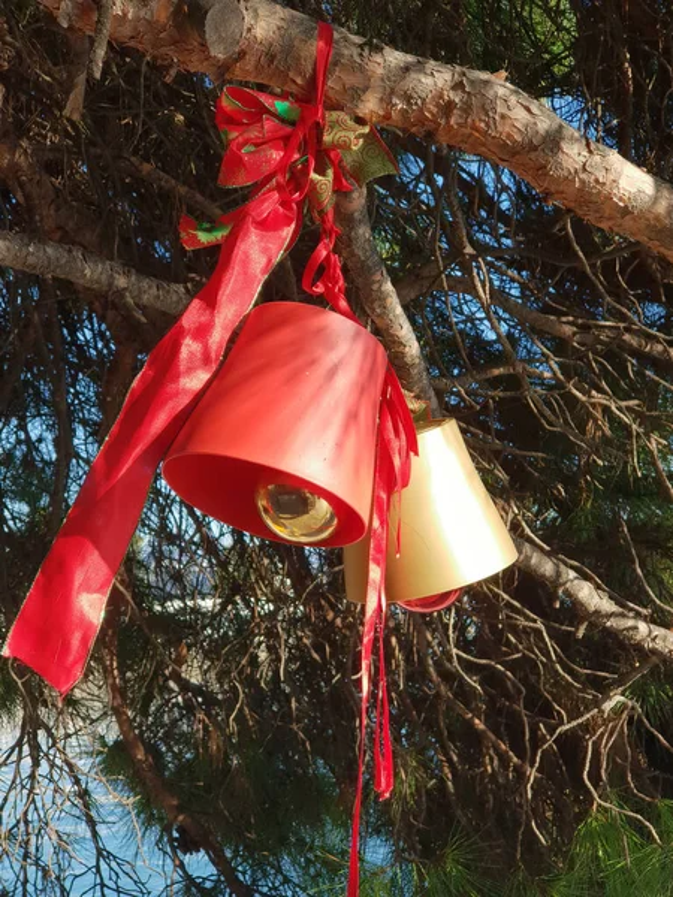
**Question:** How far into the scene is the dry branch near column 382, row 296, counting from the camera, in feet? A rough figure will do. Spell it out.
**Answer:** Five feet

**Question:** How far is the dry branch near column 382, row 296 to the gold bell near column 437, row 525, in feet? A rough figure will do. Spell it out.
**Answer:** One foot

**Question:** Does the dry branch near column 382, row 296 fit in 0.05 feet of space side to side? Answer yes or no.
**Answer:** No

